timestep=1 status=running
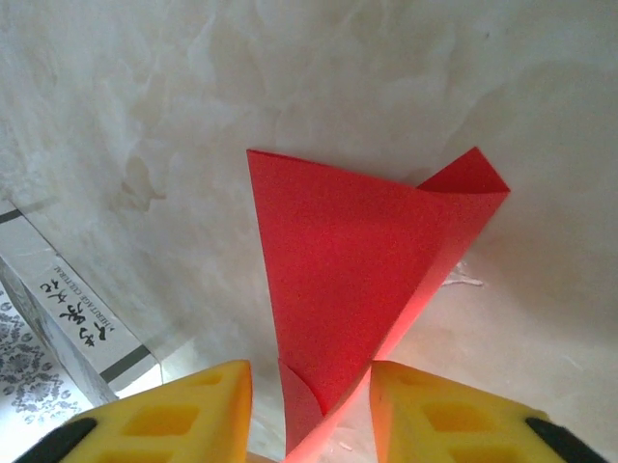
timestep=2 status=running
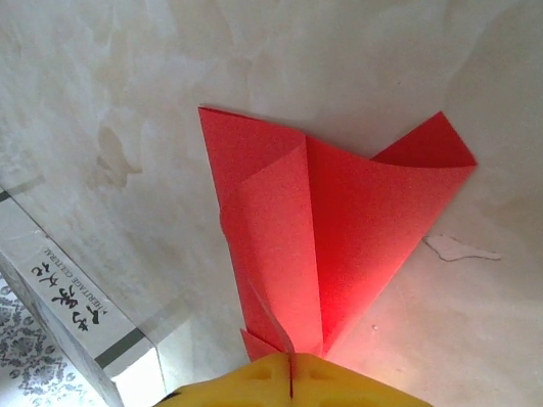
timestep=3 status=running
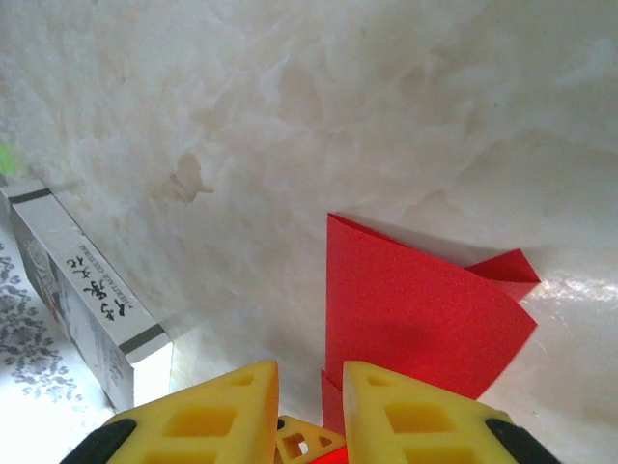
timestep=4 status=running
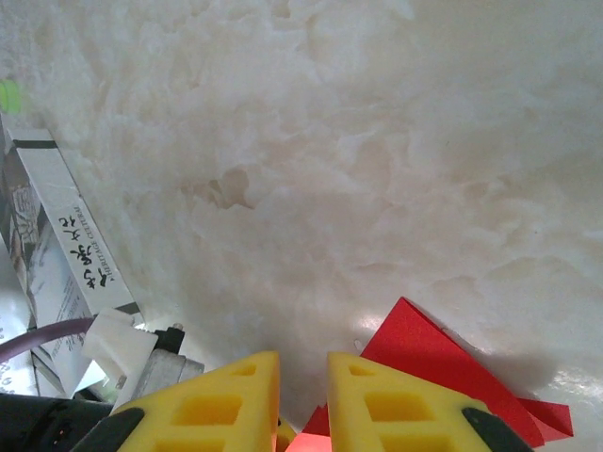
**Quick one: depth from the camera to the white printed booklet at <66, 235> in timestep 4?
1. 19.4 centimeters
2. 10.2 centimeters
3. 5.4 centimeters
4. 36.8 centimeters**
4. 36.8 centimeters

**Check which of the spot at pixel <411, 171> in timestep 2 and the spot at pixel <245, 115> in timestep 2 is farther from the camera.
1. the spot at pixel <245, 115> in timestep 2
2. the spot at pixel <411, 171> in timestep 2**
1. the spot at pixel <245, 115> in timestep 2

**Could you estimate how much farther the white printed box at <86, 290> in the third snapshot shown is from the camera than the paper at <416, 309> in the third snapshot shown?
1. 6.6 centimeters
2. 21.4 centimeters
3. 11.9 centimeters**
2. 21.4 centimeters

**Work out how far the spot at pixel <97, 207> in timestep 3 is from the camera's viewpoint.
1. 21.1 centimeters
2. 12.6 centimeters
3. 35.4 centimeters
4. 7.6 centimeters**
3. 35.4 centimeters

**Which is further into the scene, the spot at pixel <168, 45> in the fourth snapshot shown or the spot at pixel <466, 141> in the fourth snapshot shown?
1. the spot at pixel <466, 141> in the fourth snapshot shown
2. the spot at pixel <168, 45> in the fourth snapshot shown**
2. the spot at pixel <168, 45> in the fourth snapshot shown

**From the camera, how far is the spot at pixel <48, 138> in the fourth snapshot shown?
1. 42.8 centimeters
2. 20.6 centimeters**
1. 42.8 centimeters

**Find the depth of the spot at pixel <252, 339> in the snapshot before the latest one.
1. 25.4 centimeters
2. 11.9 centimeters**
1. 25.4 centimeters

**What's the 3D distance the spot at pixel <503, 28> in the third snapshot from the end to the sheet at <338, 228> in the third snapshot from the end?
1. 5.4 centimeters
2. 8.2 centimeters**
1. 5.4 centimeters

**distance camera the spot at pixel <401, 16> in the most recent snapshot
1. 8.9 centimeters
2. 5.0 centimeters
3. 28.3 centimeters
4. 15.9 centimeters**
4. 15.9 centimeters

